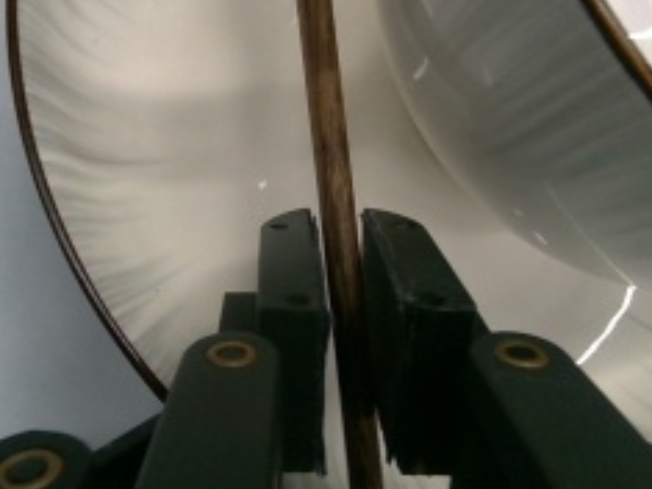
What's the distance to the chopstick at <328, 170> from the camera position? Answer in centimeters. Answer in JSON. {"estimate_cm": 9.0}
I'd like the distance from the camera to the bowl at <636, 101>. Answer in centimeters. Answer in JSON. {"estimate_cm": 6.8}
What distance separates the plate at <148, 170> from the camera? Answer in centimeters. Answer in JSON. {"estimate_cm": 11.0}
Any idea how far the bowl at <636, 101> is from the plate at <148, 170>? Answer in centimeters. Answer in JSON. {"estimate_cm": 7.9}
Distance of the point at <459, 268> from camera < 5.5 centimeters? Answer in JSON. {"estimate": false}
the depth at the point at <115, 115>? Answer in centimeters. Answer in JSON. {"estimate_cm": 10.7}
